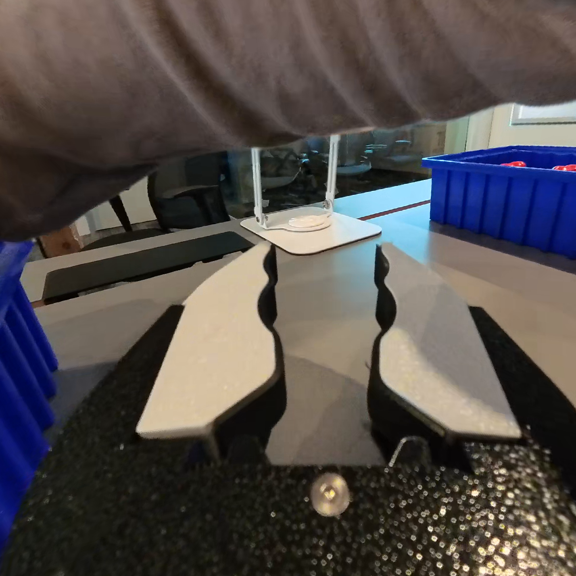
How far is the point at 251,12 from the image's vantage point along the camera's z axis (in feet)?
0.330

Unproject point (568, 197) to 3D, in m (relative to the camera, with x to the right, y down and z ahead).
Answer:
(0.324, -0.104, 0.331)

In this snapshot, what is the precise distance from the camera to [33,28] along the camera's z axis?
125mm

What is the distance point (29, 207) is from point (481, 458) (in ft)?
0.695

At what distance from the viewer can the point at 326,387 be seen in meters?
0.227

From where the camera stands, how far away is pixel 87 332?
32.7cm

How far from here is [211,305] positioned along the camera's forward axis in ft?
0.315

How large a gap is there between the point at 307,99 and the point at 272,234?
41.2 cm

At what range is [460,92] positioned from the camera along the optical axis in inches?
3.70

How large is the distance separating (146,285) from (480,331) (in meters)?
0.390

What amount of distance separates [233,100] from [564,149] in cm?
64.6

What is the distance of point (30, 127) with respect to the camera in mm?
145

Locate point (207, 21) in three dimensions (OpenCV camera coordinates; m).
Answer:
(-0.026, -0.089, 0.107)

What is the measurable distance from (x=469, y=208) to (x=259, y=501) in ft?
1.677

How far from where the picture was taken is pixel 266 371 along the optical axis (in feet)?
0.249

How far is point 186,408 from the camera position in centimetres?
7.0

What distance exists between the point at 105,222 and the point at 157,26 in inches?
154.83

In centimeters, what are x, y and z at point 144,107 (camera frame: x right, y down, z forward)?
(-5.7, -7.4, 13.6)
